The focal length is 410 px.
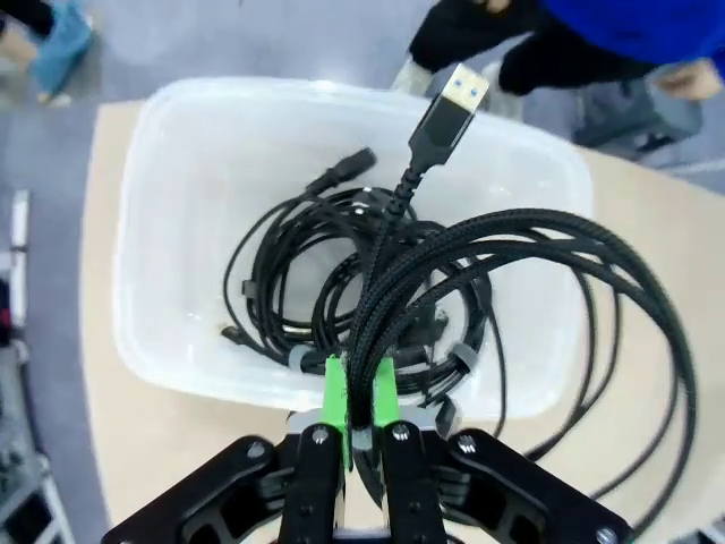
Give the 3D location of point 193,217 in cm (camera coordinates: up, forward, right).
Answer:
(5.5, 33.8, -14.8)

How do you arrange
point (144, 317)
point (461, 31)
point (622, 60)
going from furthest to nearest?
point (461, 31) > point (622, 60) > point (144, 317)

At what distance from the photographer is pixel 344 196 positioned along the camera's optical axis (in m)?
0.335

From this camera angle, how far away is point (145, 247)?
10.52 inches

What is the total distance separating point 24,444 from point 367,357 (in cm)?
167.0

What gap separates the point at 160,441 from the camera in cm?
37.6

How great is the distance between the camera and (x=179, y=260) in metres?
0.326

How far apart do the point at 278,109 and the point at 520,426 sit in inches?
15.52

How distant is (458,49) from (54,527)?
2.289 metres

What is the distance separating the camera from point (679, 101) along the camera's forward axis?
2.880ft

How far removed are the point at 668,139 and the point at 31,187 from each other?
228.5cm

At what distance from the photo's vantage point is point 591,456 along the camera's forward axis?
42.9 cm

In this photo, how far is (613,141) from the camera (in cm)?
114.5

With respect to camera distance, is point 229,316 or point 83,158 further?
point 83,158

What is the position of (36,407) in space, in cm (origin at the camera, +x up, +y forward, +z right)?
(-50.5, 120.2, -128.3)

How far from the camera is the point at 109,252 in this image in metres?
0.352

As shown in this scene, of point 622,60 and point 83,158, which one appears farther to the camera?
point 83,158

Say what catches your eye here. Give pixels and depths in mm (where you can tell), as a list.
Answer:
- blue-tipped USB plug (444,113)
- tan table (103,443): 371 mm
- bin (171,227): 308 mm
